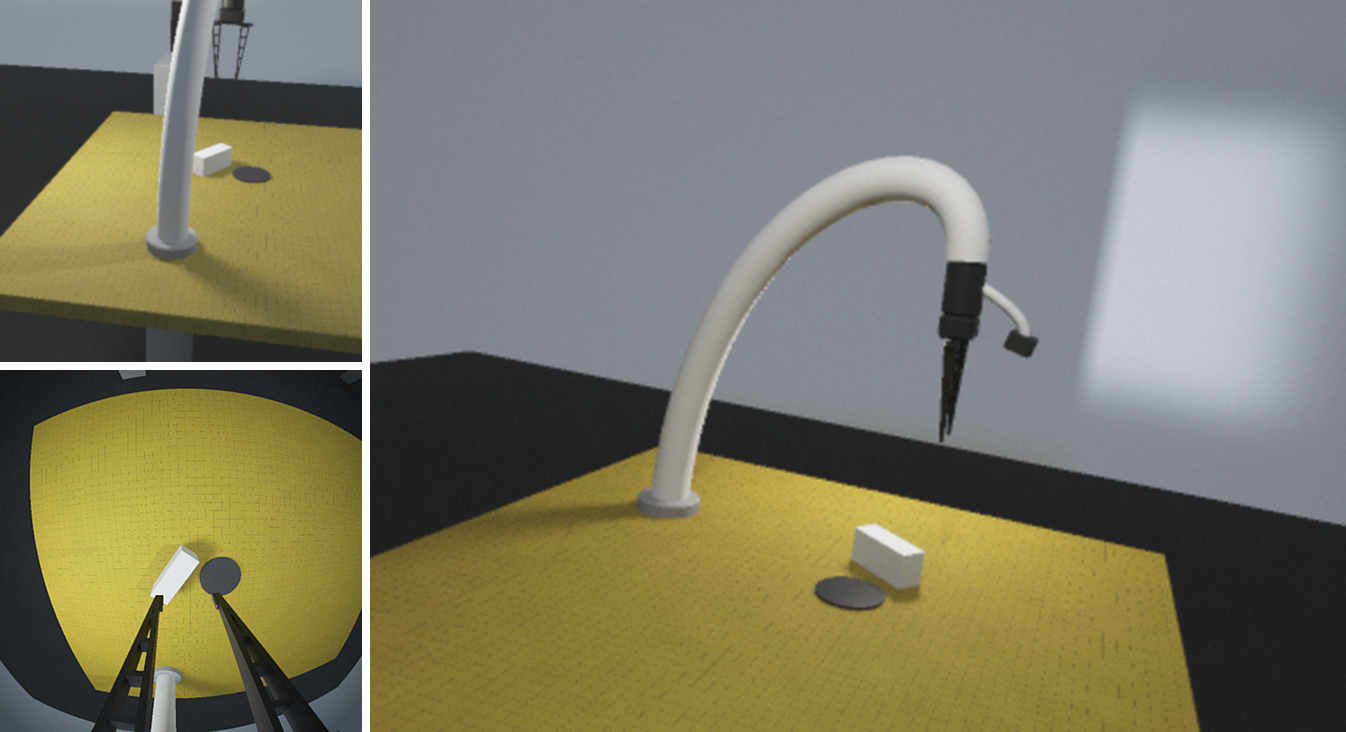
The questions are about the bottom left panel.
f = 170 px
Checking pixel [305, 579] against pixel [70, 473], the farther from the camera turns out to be pixel [305, 579].
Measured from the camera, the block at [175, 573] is 293 millimetres away.
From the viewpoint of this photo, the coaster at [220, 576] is 341 millimetres away.
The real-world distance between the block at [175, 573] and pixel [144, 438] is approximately 256 millimetres.
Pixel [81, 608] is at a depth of 363 millimetres.
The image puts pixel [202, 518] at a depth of 314 millimetres.
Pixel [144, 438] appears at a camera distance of 271 millimetres.
